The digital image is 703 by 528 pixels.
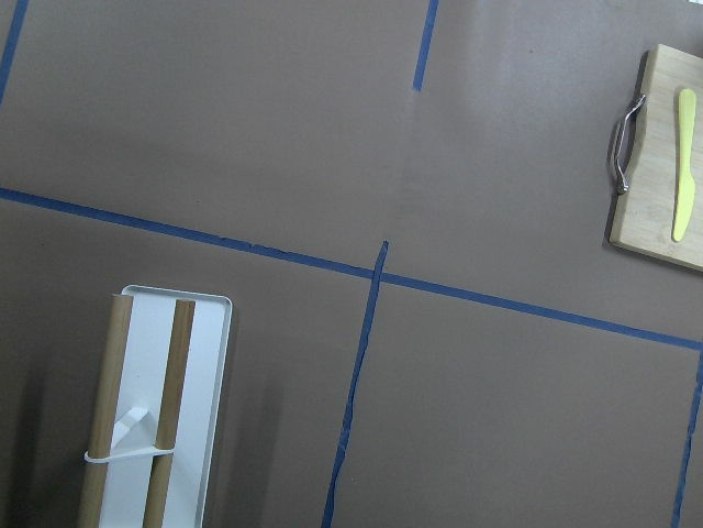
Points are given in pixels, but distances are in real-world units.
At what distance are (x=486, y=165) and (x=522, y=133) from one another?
5.7 centimetres

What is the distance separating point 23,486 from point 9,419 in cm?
6.5

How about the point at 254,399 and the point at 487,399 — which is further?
the point at 487,399

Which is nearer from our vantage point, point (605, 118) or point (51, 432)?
point (51, 432)

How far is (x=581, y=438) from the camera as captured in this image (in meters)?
0.567

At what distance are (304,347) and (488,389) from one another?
204 millimetres

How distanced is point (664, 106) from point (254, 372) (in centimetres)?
54.2

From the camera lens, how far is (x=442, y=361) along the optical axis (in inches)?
21.55

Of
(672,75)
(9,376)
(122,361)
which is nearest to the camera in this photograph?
(122,361)

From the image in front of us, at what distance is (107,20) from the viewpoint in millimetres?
510

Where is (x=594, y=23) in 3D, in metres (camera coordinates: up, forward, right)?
(0.281, 0.588, 0.281)

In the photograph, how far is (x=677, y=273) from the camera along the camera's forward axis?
592mm

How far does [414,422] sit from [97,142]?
0.430m

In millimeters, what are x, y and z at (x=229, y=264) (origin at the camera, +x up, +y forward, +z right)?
(3, 519, -125)

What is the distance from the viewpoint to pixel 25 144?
0.495 metres

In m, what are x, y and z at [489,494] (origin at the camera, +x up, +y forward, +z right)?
(-0.245, 0.549, 0.148)

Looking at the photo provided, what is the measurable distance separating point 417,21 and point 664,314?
0.433 meters

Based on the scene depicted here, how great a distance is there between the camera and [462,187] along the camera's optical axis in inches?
21.96

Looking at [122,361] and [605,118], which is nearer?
[122,361]

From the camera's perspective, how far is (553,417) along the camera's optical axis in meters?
0.563

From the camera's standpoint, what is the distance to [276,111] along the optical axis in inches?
20.91

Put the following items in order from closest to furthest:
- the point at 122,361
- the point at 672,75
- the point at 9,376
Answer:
the point at 122,361, the point at 9,376, the point at 672,75

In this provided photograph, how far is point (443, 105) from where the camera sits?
55.8 cm
